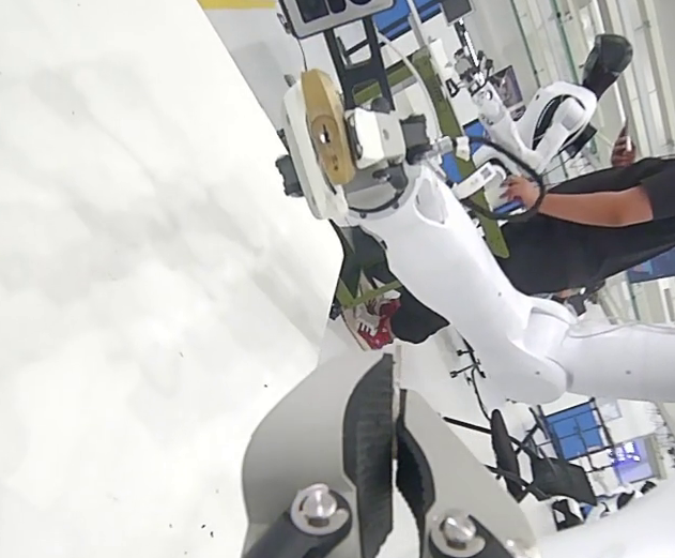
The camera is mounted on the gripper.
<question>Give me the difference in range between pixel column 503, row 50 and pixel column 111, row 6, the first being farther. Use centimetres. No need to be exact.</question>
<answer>486 centimetres</answer>
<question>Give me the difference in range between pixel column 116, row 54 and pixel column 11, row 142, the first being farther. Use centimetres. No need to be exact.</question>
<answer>14 centimetres</answer>
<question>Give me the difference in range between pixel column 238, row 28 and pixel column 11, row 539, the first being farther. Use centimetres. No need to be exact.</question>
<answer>264 centimetres</answer>
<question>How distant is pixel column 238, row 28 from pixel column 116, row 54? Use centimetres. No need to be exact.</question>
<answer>261 centimetres</answer>
